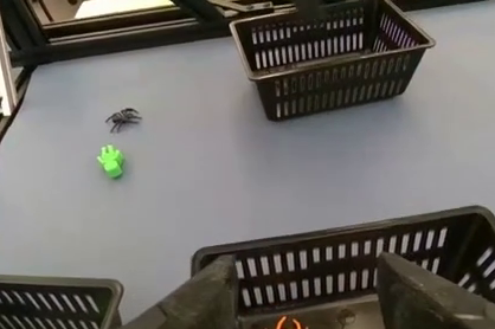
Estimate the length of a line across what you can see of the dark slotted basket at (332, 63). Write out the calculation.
Actual size ≈ 17.1 cm
Edge pixels: (248, 72), (428, 36)
Size in pixels = √((428 − 248)² + (72 − 36)²) = 184 px
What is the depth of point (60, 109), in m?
0.40
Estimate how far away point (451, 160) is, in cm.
29.7
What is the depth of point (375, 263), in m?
0.21
